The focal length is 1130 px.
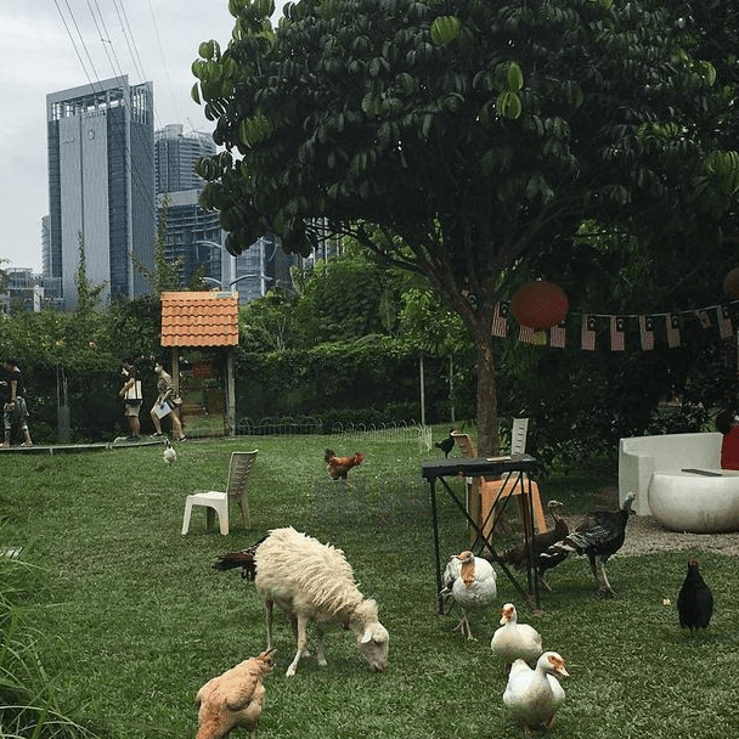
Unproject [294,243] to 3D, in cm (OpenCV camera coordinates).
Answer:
(-75, -125, 1130)

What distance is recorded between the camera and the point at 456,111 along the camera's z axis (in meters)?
9.76

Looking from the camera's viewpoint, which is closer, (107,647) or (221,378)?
(107,647)

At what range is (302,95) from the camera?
10178 mm

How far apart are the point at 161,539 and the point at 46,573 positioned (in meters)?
2.74

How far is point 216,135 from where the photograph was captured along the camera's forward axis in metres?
10.9

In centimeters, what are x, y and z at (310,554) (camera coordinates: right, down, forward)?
(-30, 95, 575)

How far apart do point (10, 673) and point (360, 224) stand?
8.81 m

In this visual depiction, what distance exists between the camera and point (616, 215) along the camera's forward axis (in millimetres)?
10893

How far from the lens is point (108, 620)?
6.92 meters

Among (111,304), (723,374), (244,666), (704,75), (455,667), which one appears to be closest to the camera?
(244,666)

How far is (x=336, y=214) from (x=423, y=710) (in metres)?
6.63

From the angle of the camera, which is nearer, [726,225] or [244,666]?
[244,666]

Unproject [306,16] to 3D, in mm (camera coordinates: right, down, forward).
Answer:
(-589, -3289, 10612)

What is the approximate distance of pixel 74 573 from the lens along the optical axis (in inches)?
337

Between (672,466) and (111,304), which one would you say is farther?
(111,304)

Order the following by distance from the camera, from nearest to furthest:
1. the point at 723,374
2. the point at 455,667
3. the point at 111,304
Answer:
the point at 455,667 < the point at 723,374 < the point at 111,304

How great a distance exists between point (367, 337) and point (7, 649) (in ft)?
71.7

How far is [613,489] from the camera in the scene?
41.3 ft

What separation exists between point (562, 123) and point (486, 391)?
294 centimetres

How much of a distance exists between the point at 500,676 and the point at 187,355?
20169mm

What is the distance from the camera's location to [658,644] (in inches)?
241

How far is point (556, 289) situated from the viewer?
10920mm
